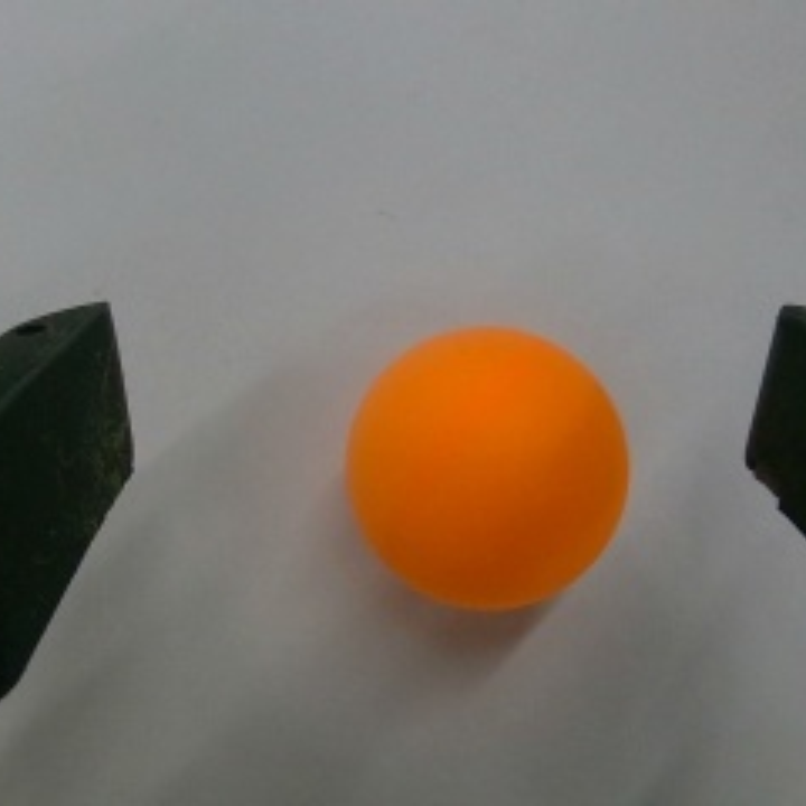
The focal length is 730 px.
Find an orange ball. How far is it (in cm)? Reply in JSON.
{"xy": [488, 465], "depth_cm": 8.8}
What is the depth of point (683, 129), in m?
0.151
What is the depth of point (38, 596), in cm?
7.6
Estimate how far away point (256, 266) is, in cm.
13.1
